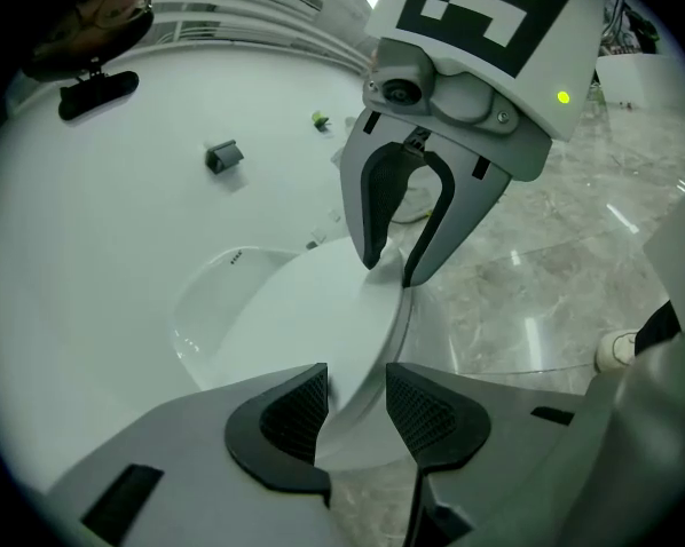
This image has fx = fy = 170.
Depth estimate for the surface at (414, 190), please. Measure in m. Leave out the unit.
1.029
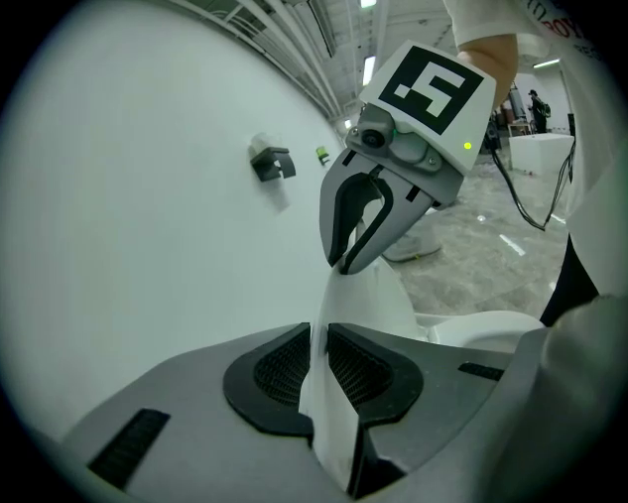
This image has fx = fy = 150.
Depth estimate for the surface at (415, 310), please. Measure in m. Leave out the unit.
0.804
